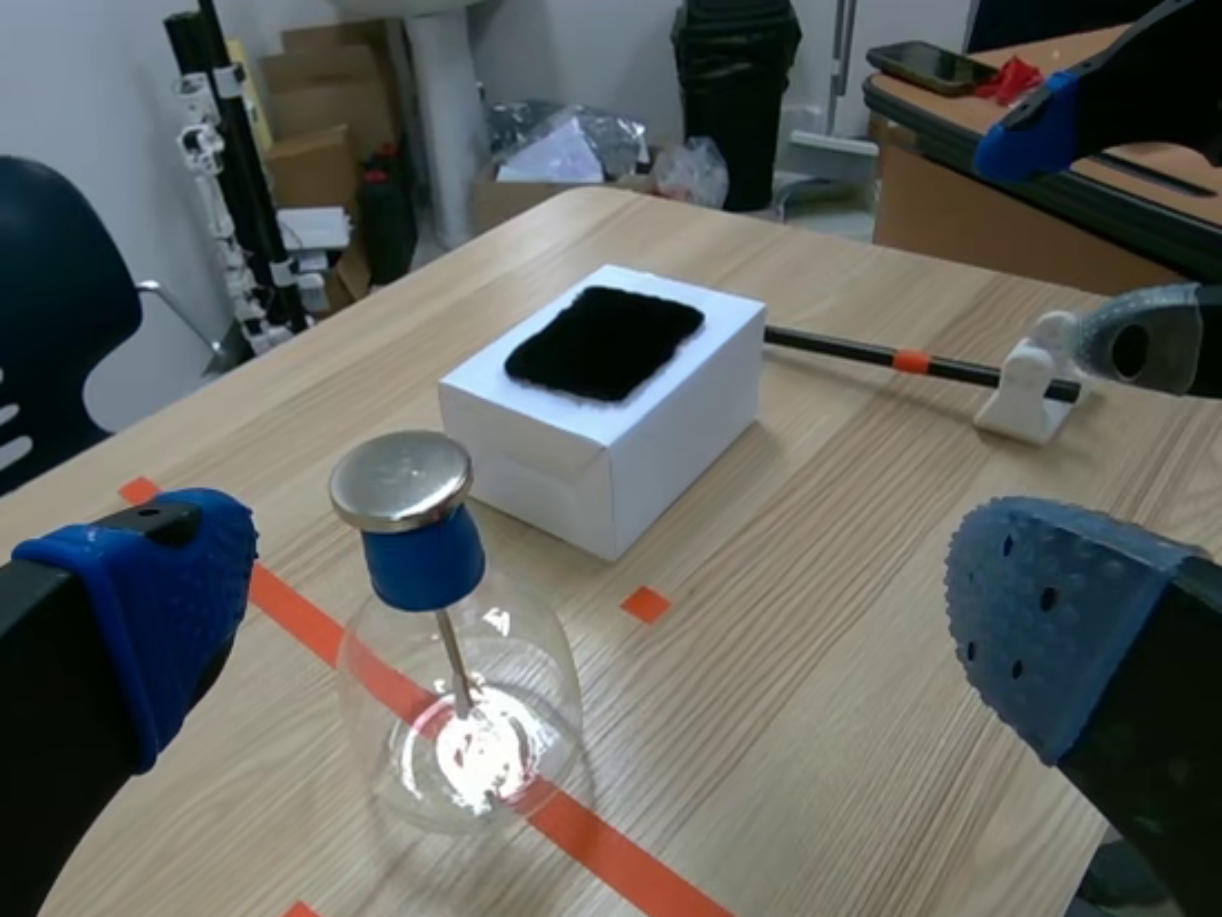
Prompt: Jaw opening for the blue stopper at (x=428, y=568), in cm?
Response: Around 3.7 centimeters

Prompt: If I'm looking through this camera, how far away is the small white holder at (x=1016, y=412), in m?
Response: Around 0.483 meters

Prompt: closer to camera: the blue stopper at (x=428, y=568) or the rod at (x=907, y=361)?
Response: The blue stopper

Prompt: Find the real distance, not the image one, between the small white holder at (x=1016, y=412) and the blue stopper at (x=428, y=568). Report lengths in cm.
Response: Around 37.3 centimeters

